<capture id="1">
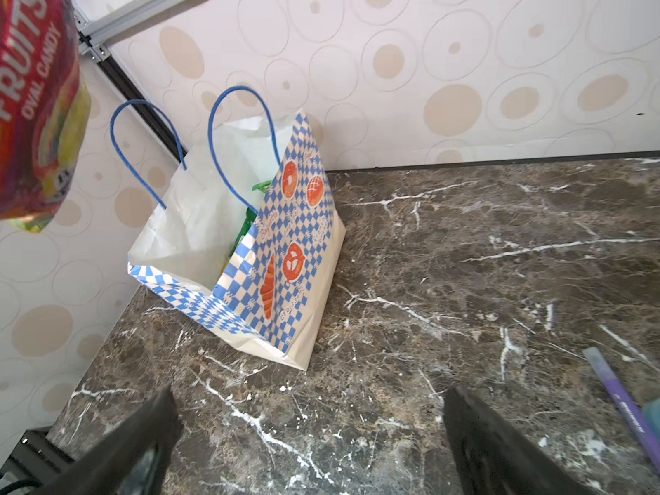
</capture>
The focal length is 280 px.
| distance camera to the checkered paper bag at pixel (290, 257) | 38.9 cm. |
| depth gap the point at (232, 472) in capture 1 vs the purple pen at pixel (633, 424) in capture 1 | 8.4 cm. |
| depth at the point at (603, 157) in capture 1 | 53.9 cm. |
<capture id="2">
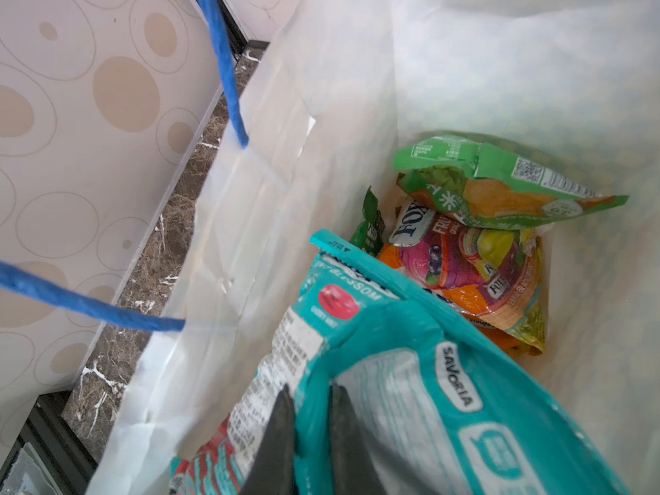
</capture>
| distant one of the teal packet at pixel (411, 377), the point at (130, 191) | The point at (130, 191). |
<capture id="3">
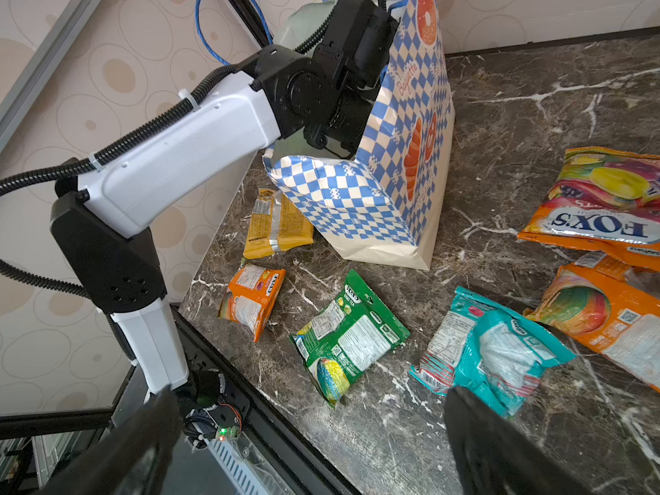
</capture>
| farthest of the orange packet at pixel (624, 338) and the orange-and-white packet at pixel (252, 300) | The orange-and-white packet. |
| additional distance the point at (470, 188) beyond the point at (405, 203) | 16.6 cm. |
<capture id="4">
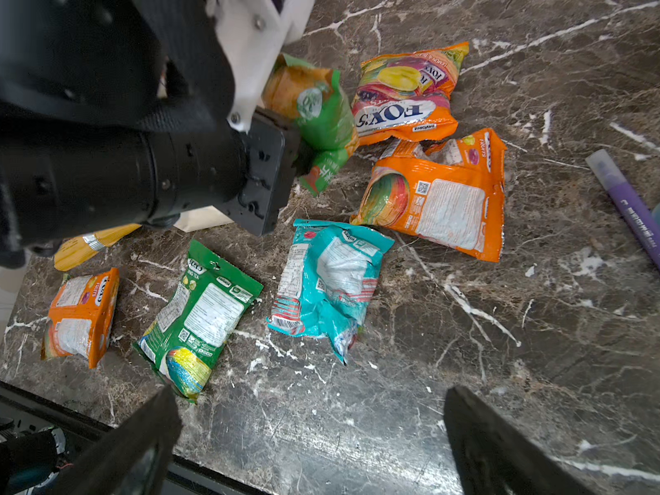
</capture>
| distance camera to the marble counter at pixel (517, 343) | 27.7 cm. |
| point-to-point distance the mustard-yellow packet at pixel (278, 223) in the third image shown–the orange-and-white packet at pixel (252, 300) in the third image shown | 15.1 cm. |
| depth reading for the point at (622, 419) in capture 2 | 11.7 cm. |
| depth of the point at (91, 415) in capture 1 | 53.7 cm. |
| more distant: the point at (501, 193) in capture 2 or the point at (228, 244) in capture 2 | The point at (501, 193) in capture 2. |
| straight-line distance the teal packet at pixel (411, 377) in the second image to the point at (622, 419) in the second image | 9.6 cm. |
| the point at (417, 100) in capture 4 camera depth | 31.3 cm. |
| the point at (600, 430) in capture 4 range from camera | 24.8 cm. |
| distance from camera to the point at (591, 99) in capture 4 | 31.4 cm. |
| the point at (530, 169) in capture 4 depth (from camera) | 31.3 cm. |
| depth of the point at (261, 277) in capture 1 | 31.2 cm. |
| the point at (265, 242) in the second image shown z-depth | 14.5 cm. |
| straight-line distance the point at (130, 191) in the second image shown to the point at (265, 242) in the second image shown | 48.5 cm. |
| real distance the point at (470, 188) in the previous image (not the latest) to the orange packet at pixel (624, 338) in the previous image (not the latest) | 24.6 cm. |
